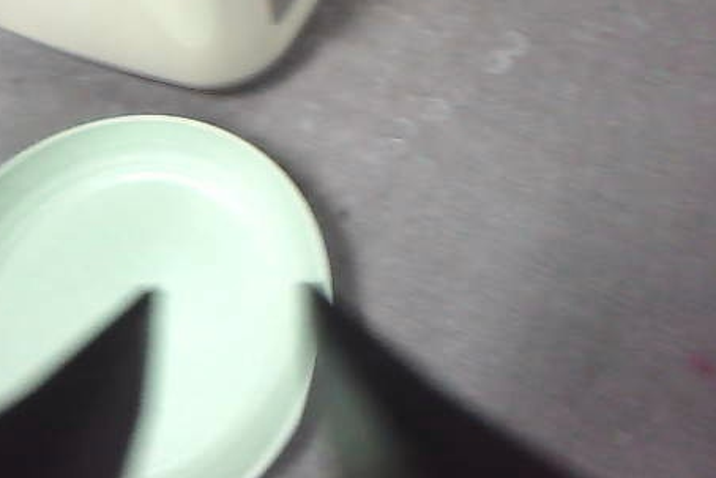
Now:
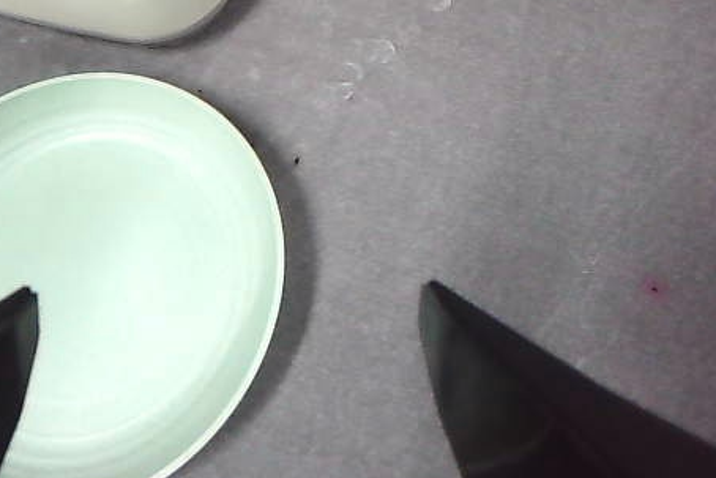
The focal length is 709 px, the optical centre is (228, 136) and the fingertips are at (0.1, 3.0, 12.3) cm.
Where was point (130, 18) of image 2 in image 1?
[191, 64]
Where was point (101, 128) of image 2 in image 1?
[155, 169]
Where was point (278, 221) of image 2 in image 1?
[324, 273]
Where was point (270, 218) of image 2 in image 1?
[315, 269]
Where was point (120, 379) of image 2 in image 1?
[157, 421]
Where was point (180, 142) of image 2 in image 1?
[231, 188]
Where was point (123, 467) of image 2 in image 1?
out of view
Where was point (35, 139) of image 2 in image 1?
[90, 176]
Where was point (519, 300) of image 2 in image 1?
[565, 371]
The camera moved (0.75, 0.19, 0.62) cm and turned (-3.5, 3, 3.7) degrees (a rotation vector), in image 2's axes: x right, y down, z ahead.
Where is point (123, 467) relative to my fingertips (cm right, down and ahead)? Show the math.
Match in image 1: out of view, so can't triangulate
Depth by eye ≈ 28.8 cm
Right of the camera = (x - centre x) × depth / focal length = (123 - 228) × 28.8 / 709 = -4.3 cm
Down from the camera = (y - centre y) × depth / focal length = (467 - 136) × 28.8 / 709 = 13.4 cm
From the fingertips = (right, down, depth) - fingertips = (-4.3, 13.4, 28.8) - (0.1, 3.0, 12.3) = (-4.4, 10.4, 16.5) cm
Between the fingers? no
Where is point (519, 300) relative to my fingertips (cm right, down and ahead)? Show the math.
Match in image 1: (565, 371)
Lens distortion: small
With the camera's turn undone = (565, 371) rotated by (3.5, -3, -3.7) degrees = (528, 299)
Parallax in x = 528 - 519 = 9 px, too small to triangulate
Depth by eye ≈ 30.3 cm
Right of the camera = (x - centre x) × depth / focal length = (519 - 228) × 30.3 / 709 = 12.4 cm
Down from the camera = (y - centre y) × depth / focal length = (300 - 136) × 30.3 / 709 = 7.0 cm
From the fingertips = (right, down, depth) - fingertips = (12.4, 7.0, 30.3) - (0.1, 3.0, 12.3) = (12.3, 4.0, 18.0) cm
Between the fingers? no
